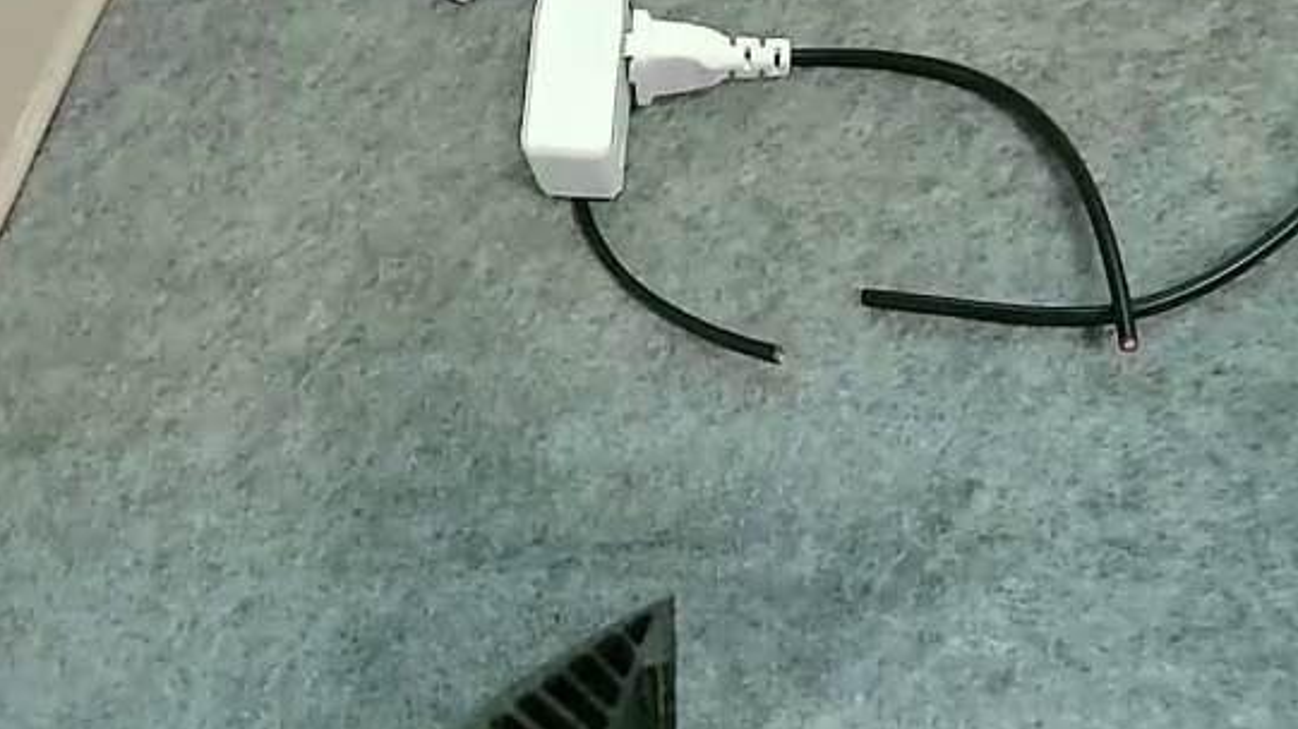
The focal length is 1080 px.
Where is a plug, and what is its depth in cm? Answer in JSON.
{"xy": [696, 58], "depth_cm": 25.5}
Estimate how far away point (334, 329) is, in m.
0.287
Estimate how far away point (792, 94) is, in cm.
26.6
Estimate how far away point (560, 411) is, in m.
0.255
